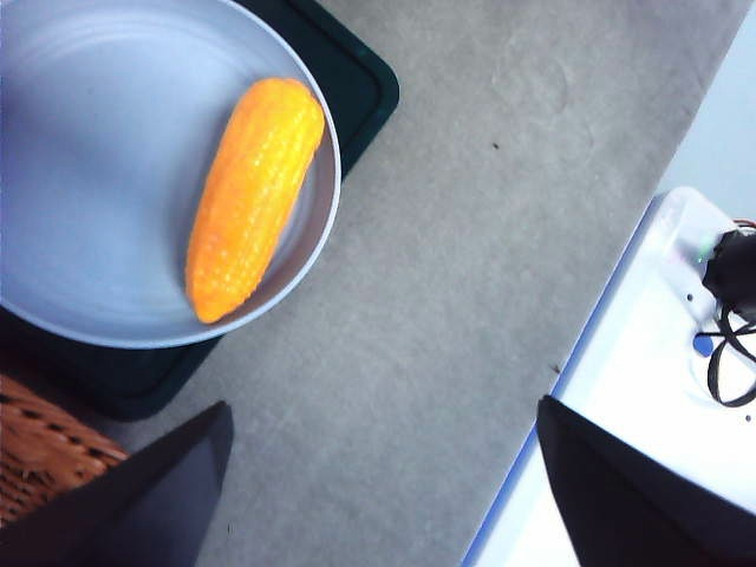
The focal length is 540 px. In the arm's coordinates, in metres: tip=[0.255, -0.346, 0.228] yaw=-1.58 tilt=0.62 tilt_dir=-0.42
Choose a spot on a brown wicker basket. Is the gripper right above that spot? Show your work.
Brown wicker basket: pixel (51, 455)
Spot straight below the gripper: (296, 403)
Error right in the image: about -0.109 m
Error up in the image: about -0.019 m
Image right, in the arm's axes = (cos(yaw), sin(yaw)) = (cos(-1.58), sin(-1.58)) = (-0.009, -1.000)
Image up, in the arm's axes = (-sin(yaw), cos(yaw)) = (1.000, -0.009)
Move = error right * image right + error up * image up = -0.109 * (-0.009, -1.000) + (-0.019) * (1.000, -0.009) = (-0.018, 0.109) m
Goal = tip + move = (0.255, -0.346) + (-0.018, 0.109) = (0.237, -0.237) m
Distance to move = sqrt((-0.018)^2 + 0.109^2) = 0.110 m
Lined up (within 0.02 m)? 0.110 >= 0.02, so no
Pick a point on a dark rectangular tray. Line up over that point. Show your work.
Dark rectangular tray: pixel (126, 384)
Spot straight below the gripper: (296, 403)
Error right in the image: about -0.090 m
Error up in the image: about 0.012 m
Image right, in the arm's axes = (cos(yaw), sin(yaw)) = (cos(-1.58), sin(-1.58)) = (-0.009, -1.000)
Image up, in the arm's axes = (-sin(yaw), cos(yaw)) = (1.000, -0.009)
Move = error right * image right + error up * image up = -0.090 * (-0.009, -1.000) + 0.012 * (1.000, -0.009) = (0.013, 0.090) m
Goal = tip + move = (0.255, -0.346) + (0.013, 0.090) = (0.268, -0.256) m
Distance to move = sqrt(0.013^2 + 0.090^2) = 0.091 m
Lined up to begin with (within 0.02 m)? 0.091 >= 0.02, so no
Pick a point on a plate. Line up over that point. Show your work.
Plate: pixel (122, 89)
Spot straight below the gripper: (296, 403)
Error right in the image: about -0.104 m
Error up in the image: about 0.177 m
Image right, in the arm's axes = (cos(yaw), sin(yaw)) = (cos(-1.58), sin(-1.58)) = (-0.009, -1.000)
Image up, in the arm's axes = (-sin(yaw), cos(yaw)) = (1.000, -0.009)
Move = error right * image right + error up * image up = -0.104 * (-0.009, -1.000) + 0.177 * (1.000, -0.009) = (0.178, 0.102) m
Goal = tip + move = (0.255, -0.346) + (0.178, 0.102) = (0.433, -0.244) m
Distance to move = sqrt(0.178^2 + 0.102^2) = 0.205 m
Lined up to begin with (within 0.02 m)? 0.205 >= 0.02, so no
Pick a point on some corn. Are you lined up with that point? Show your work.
Corn: pixel (274, 130)
Spot straight below the gripper: (296, 403)
Error right in the image: about -0.021 m
Error up in the image: about 0.138 m
Image right, in the arm's axes = (cos(yaw), sin(yaw)) = (cos(-1.58), sin(-1.58)) = (-0.009, -1.000)
Image up, in the arm's axes = (-sin(yaw), cos(yaw)) = (1.000, -0.009)
Move = error right * image right + error up * image up = -0.021 * (-0.009, -1.000) + 0.138 * (1.000, -0.009) = (0.138, 0.020) m
Goal = tip + move = (0.255, -0.346) + (0.138, 0.020) = (0.393, -0.326) m
Distance to move = sqrt(0.138^2 + 0.020^2) = 0.139 m
Lined up (within 0.02 m)? 0.139 >= 0.02, so no
